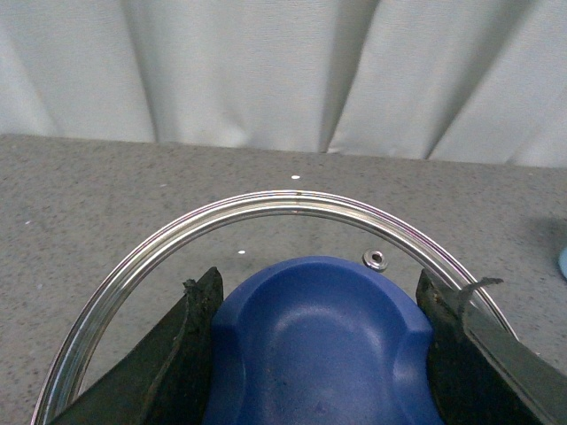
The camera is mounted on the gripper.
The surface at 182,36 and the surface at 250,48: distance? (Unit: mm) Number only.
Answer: 64
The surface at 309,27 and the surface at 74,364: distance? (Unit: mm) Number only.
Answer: 289
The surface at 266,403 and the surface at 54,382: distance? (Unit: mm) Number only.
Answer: 79
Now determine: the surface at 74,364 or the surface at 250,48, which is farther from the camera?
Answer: surface at 250,48
